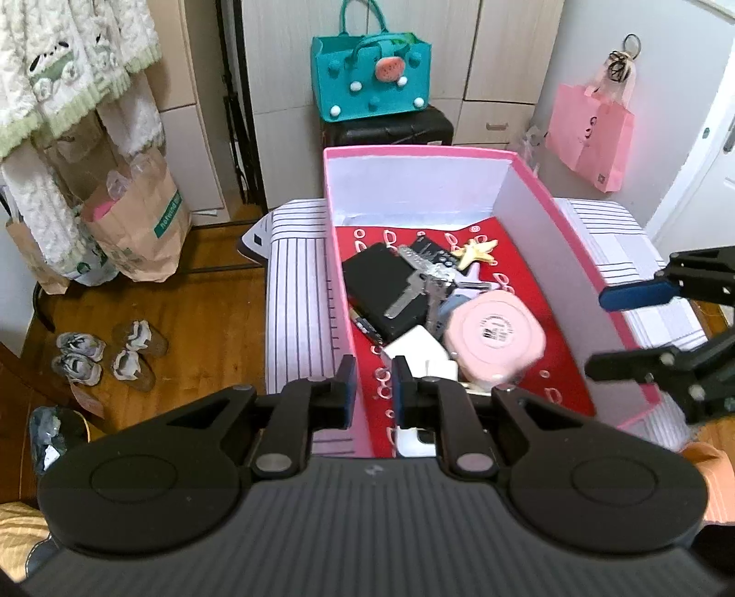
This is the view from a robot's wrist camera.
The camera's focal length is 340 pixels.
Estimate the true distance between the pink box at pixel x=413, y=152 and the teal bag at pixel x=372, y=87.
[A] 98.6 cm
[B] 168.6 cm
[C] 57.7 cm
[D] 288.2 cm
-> [C] 57.7 cm
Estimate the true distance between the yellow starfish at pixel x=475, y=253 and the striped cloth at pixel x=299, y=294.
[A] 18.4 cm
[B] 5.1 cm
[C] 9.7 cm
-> [A] 18.4 cm
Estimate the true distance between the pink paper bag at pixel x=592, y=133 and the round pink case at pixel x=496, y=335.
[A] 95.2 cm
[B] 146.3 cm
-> [A] 95.2 cm
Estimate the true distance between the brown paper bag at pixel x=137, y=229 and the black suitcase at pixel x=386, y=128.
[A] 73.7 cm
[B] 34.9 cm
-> [A] 73.7 cm
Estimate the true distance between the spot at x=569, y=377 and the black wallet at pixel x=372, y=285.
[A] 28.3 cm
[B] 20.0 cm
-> [B] 20.0 cm
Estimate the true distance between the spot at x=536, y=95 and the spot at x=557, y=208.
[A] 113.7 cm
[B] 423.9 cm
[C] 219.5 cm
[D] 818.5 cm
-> [A] 113.7 cm
